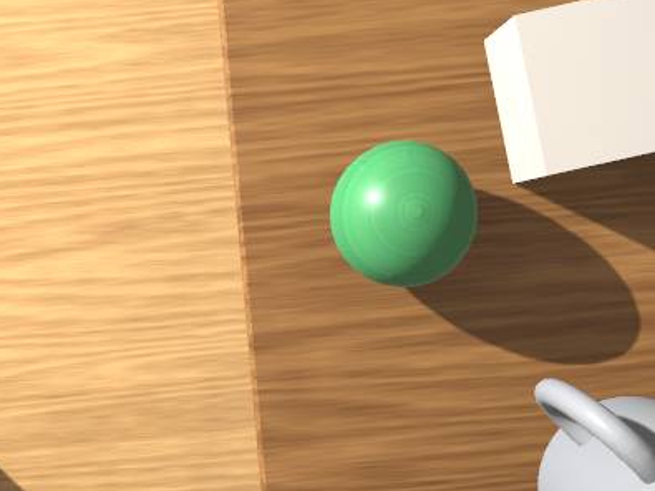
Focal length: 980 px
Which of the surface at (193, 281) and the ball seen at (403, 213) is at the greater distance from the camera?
the surface at (193, 281)

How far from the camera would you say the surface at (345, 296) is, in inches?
16.2 in

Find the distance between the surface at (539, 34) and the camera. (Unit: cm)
37.5 cm

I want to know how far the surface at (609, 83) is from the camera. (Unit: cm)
37.7 cm

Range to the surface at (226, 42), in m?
0.407 m

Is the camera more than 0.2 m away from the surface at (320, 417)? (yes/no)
yes

